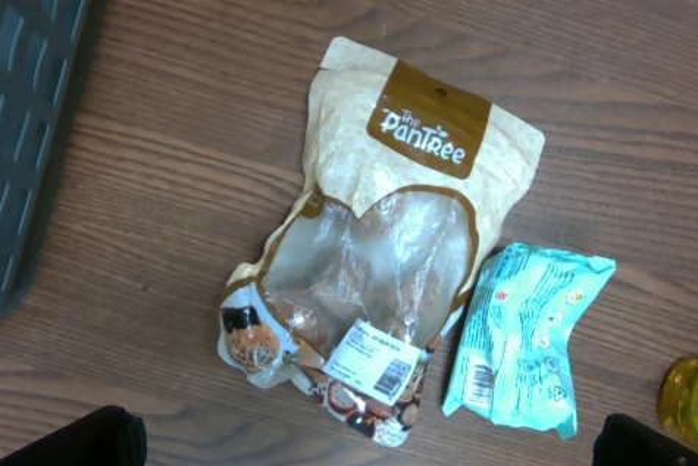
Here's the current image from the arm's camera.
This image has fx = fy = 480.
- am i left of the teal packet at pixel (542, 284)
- Yes
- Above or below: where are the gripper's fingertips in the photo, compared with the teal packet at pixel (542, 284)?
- Below
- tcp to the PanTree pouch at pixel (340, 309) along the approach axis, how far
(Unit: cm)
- ~16.7 cm
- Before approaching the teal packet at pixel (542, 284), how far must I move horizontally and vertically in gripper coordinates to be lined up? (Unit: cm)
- Right by 10.7 cm, then down by 6.4 cm
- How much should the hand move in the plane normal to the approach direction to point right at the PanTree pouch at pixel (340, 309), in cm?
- Left by 1.4 cm, then down by 7.2 cm
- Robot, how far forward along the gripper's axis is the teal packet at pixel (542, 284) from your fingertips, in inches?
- ~7.2 in
